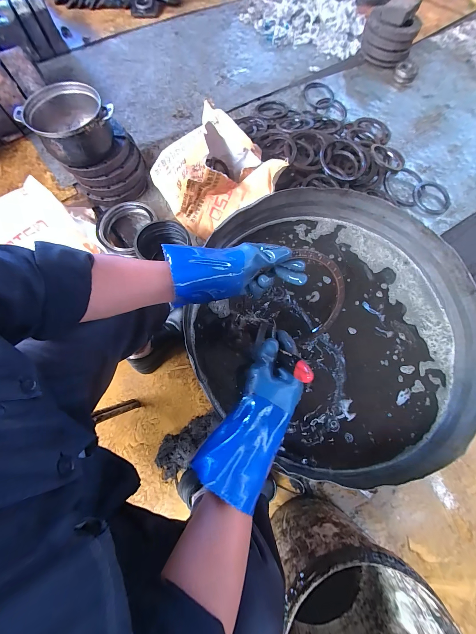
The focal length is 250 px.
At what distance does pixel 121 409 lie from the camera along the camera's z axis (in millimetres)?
639

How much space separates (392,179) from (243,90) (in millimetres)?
737

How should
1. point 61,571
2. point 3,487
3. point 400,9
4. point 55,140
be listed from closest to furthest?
1. point 61,571
2. point 3,487
3. point 55,140
4. point 400,9

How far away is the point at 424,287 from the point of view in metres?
0.546

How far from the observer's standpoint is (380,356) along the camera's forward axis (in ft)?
1.640

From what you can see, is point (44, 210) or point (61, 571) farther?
point (44, 210)

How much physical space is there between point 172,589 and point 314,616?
23.82 inches

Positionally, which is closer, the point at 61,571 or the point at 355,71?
the point at 61,571

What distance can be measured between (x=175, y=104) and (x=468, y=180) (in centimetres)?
121.4

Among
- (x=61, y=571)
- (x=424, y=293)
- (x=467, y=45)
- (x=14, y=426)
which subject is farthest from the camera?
(x=467, y=45)

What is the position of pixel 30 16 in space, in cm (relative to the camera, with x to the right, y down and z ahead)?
(-84.3, -121.9, 100.5)

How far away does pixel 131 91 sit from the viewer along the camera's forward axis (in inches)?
41.62

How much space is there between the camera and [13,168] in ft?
3.051

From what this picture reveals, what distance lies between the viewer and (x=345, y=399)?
0.477m

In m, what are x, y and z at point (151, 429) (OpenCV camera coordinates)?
(-0.250, 0.327, 0.717)

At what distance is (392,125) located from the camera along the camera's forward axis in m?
1.023

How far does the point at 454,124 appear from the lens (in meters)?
1.016

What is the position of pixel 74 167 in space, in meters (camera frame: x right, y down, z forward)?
(-0.493, -0.451, 0.747)

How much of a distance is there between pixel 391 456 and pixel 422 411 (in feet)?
0.348

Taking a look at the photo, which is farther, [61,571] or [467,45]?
[467,45]

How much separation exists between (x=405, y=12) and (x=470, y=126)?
49.1cm

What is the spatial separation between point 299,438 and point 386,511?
18.13 inches

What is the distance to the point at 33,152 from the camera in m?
0.956
